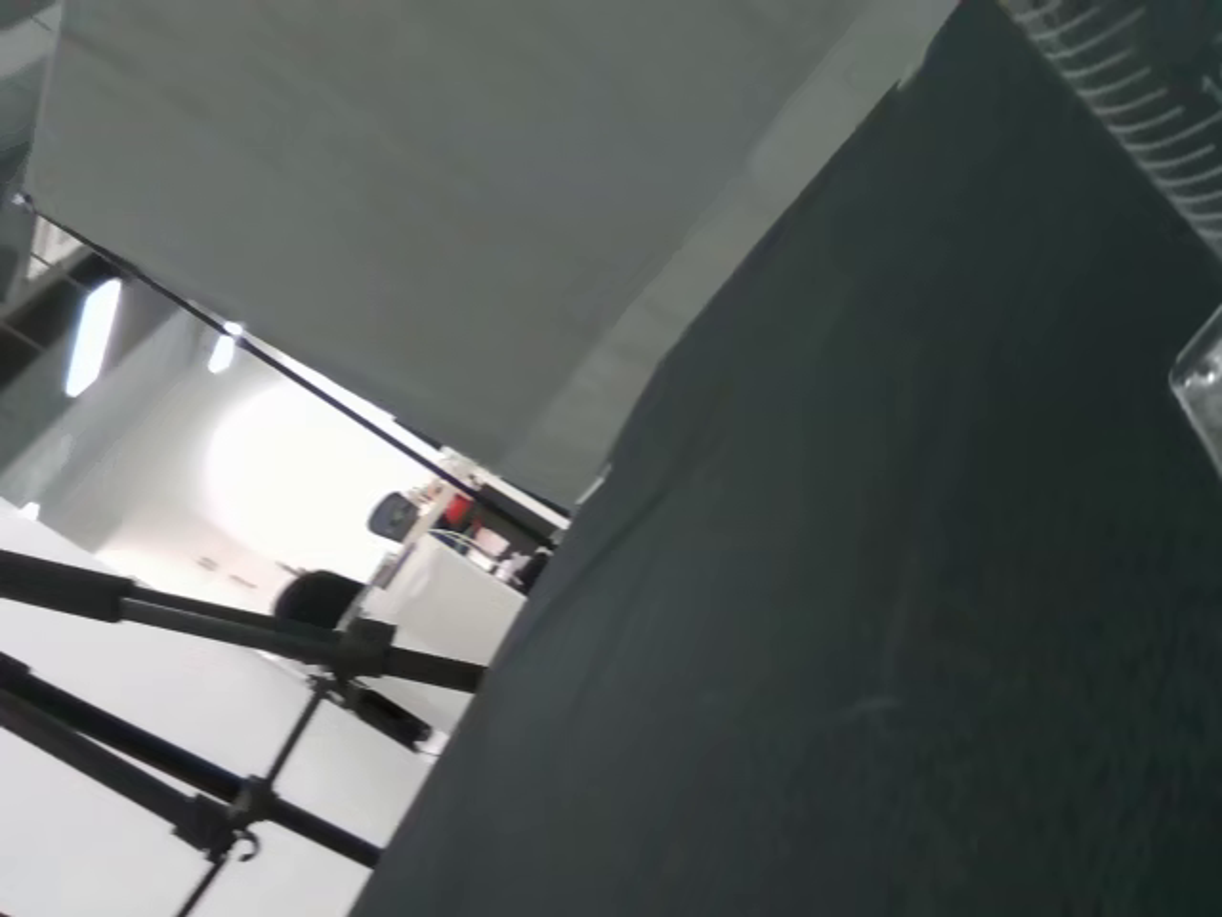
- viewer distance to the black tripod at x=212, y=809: 86.5 centimeters
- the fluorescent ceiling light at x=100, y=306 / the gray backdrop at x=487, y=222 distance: 587.2 centimeters
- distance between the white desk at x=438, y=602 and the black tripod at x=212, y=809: 175.9 centimeters
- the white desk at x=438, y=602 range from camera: 262.0 centimeters
